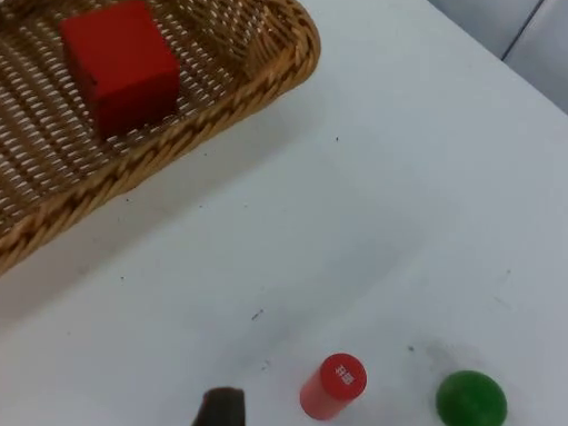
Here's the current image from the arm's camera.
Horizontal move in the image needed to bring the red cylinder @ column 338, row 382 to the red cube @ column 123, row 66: left.
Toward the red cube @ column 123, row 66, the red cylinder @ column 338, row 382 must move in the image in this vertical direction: up.
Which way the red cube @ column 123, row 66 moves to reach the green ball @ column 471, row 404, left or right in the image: right.
